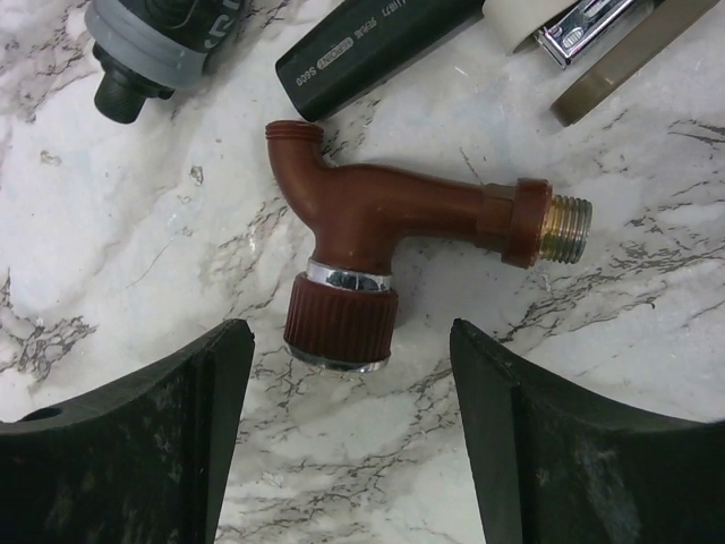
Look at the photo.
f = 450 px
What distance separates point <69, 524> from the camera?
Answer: Somewhere near 6.3 cm.
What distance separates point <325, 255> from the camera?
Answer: Somewhere near 14.4 cm.
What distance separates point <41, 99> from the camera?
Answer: Somewhere near 19.4 cm.
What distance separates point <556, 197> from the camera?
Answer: Somewhere near 12.8 cm.
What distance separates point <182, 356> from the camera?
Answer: Somewhere near 10.9 cm.
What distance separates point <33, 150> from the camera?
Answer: Somewhere near 20.3 cm.
